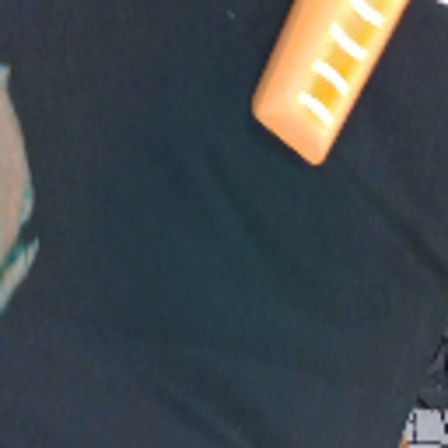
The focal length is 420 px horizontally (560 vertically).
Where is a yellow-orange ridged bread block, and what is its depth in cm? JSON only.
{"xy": [327, 50], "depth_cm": 22.6}
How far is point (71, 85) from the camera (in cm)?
24.8
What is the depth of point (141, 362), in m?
0.32
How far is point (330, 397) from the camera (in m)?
0.33
